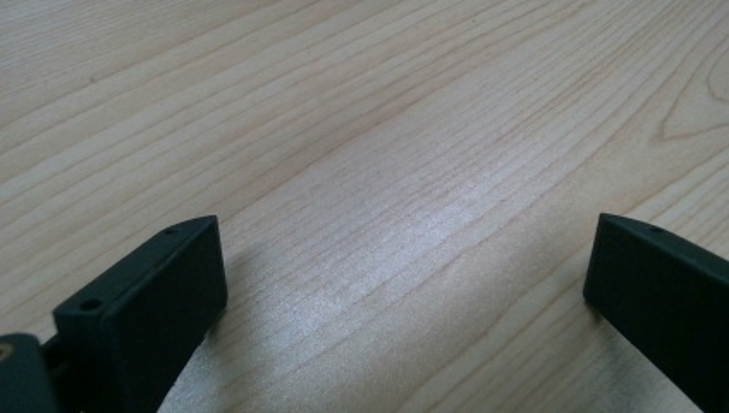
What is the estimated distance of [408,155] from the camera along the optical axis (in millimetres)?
117

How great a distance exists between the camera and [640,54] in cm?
13.8

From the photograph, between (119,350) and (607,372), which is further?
(607,372)

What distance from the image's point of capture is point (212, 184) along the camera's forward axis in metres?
0.11

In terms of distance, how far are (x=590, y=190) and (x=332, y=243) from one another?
0.08 metres

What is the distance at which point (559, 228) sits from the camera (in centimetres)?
10.7

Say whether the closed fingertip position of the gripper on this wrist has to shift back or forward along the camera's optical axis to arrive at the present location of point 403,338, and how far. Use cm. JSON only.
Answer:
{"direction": "back", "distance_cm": 2.2}

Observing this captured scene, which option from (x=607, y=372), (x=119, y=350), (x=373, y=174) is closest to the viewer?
(x=119, y=350)

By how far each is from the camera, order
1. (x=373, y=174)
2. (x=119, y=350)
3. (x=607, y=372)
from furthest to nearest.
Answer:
(x=373, y=174) > (x=607, y=372) > (x=119, y=350)

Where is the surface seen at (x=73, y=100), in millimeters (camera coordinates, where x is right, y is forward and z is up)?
(-102, 129, 37)

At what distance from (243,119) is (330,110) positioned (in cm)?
2.9

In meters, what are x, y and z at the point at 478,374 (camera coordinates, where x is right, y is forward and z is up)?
(0.027, 0.088, -0.039)

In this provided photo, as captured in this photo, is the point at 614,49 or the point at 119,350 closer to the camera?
the point at 119,350

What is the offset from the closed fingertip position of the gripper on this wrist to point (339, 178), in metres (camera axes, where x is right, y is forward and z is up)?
(-0.017, 0.000, 0.016)

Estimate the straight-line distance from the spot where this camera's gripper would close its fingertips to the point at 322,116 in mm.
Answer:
46

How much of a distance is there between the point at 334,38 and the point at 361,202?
73mm

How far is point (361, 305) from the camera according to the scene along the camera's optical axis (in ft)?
0.31

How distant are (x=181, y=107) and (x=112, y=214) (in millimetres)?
43

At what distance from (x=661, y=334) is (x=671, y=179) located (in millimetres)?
63

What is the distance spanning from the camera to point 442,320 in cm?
9.4

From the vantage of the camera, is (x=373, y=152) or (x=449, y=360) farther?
(x=373, y=152)

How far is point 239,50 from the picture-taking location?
0.461 feet

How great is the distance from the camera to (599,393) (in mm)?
86

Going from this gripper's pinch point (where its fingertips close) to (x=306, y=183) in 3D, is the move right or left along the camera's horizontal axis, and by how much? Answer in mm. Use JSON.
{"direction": "left", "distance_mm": 27}

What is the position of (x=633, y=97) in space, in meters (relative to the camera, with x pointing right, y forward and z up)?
(0.093, 0.128, 0.038)

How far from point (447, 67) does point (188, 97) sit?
0.304ft

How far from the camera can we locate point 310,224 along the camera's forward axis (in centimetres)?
10.6
